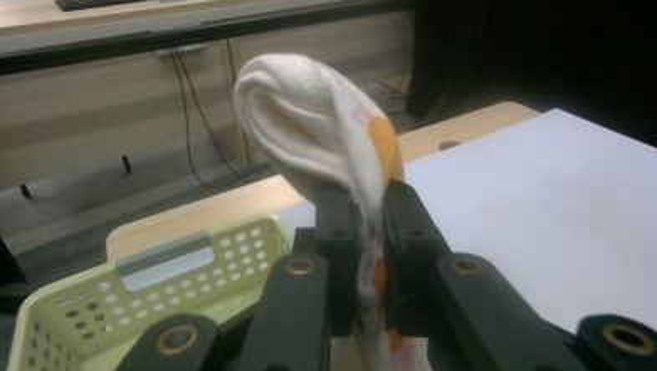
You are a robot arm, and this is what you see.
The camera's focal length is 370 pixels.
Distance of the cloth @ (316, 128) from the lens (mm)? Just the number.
106
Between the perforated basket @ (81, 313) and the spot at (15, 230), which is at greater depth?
spot at (15, 230)
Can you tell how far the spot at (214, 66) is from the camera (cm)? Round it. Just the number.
137
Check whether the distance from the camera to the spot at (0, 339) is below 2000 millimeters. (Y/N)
Y
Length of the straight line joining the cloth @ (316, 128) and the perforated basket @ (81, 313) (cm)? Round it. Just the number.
31
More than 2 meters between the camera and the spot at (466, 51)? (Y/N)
N
